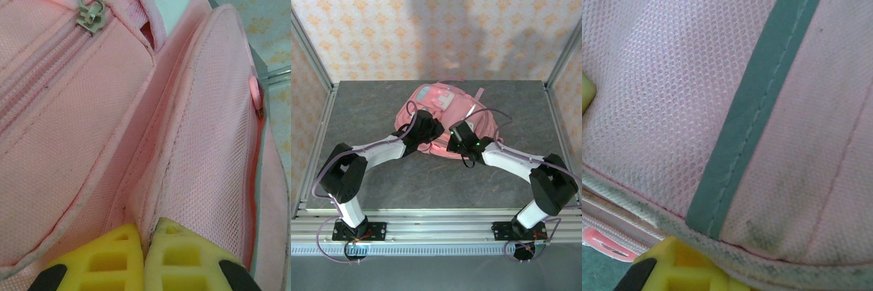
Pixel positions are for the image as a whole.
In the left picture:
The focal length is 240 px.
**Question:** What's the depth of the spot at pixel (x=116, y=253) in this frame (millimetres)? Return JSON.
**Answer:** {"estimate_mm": 71}

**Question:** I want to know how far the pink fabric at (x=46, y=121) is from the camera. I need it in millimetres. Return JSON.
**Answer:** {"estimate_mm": 87}

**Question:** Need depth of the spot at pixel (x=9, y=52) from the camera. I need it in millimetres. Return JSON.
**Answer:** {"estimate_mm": 83}

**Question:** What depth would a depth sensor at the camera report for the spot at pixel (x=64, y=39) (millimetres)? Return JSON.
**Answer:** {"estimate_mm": 97}

